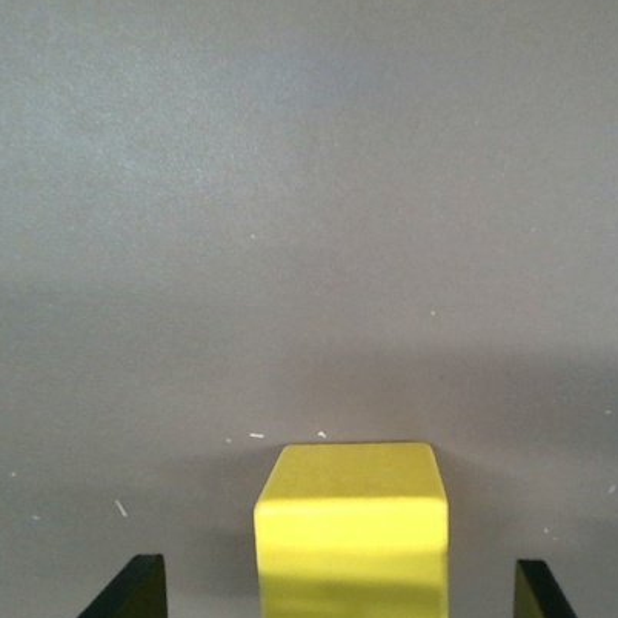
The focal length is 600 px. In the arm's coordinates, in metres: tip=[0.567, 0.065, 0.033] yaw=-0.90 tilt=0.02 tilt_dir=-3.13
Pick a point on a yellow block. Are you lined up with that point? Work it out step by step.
Yellow block: at (352, 557)
Going straight down, the gripper lands at: (345, 574)
Offset right in the picture: about 0.003 m
Offset up in the picture: about 0.008 m
Picture right, in the arm's axes = (cos(yaw), sin(yaw)) = (cos(-0.90), sin(-0.90)) = (0.622, -0.783)
Picture up, in the arm's axes = (-sin(yaw), cos(yaw)) = (0.783, 0.622)
Move = offset right * picture right + offset up * picture up = 0.003 * (0.622, -0.783) + 0.008 * (0.783, 0.622) = (0.008, 0.003) m
New position = tip + move = (0.567, 0.065) + (0.008, 0.003) = (0.575, 0.068) m
Length of the move = sqrt(0.008^2 + 0.003^2) = 0.009 m
Lined up (within 0.02 m)? 0.009 < 0.02, so yes
